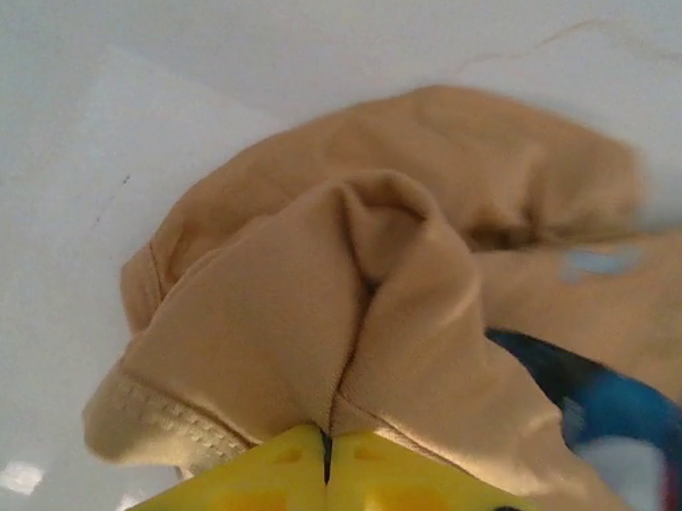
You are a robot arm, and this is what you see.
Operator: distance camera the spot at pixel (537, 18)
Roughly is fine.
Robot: Approximately 23 cm.
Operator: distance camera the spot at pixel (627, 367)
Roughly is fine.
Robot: Approximately 22 cm.
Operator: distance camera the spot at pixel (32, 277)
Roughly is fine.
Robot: Approximately 19 cm.
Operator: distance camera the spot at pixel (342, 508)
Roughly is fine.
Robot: Approximately 6 cm.
